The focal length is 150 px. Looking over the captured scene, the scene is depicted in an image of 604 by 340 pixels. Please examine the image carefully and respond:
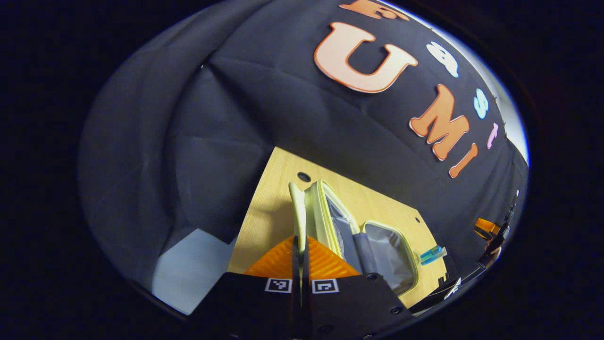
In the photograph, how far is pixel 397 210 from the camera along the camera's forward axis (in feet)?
2.29

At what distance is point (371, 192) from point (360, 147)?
0.31 metres

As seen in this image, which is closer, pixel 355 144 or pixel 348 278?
pixel 348 278

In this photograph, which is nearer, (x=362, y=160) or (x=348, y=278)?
(x=348, y=278)

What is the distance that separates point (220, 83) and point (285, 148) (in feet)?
1.34

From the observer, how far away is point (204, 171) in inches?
21.28

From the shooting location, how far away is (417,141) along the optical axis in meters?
0.52

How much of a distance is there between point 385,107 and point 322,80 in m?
0.26

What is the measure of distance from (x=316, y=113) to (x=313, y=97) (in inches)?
2.66

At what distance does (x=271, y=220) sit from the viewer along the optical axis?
0.33 meters

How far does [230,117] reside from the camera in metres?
0.48

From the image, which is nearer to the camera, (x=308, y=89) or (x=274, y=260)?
(x=274, y=260)

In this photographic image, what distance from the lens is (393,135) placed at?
527 mm

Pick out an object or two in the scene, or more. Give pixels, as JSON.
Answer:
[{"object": "thin handle", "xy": [297, 212]}]

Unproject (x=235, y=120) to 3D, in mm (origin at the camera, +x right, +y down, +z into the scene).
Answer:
(-243, -227, 490)

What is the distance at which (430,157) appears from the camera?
0.56m

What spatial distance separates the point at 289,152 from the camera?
65.4 centimetres

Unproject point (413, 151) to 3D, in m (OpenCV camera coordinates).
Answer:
(0.527, -0.120, 0.563)
